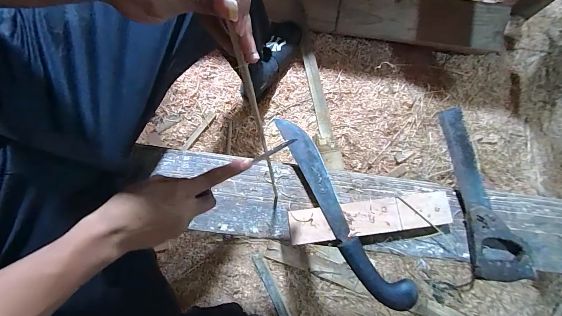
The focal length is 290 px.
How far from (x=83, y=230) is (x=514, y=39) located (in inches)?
61.43

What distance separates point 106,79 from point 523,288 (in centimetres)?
137.5

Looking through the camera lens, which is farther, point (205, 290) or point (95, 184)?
point (205, 290)

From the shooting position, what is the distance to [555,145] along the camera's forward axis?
114.3 centimetres

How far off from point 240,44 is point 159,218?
0.214 meters

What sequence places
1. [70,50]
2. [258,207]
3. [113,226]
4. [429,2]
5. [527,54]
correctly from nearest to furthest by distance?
[113,226]
[70,50]
[258,207]
[429,2]
[527,54]

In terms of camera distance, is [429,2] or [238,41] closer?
[238,41]

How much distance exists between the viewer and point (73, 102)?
377 mm

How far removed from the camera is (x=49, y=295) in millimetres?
292

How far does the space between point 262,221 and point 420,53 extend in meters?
0.892

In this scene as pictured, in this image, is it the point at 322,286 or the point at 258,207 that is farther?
the point at 322,286

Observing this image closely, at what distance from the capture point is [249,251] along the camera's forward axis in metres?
0.983

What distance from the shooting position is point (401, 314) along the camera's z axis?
95.8 centimetres

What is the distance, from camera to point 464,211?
501 millimetres

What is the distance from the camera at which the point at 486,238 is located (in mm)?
491

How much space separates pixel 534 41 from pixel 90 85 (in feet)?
5.307

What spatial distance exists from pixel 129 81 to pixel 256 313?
0.847m

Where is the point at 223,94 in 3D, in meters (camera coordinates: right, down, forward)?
(-0.186, -0.203, 0.920)

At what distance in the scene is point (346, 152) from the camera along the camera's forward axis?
914 mm

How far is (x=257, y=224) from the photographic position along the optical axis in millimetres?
482

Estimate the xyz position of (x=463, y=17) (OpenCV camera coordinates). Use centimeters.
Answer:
(58.4, -44.9, 91.6)

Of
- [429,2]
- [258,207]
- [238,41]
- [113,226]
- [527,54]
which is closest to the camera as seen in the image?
[238,41]

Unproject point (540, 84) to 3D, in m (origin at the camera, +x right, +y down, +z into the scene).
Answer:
(1.068, -0.302, 1.176)
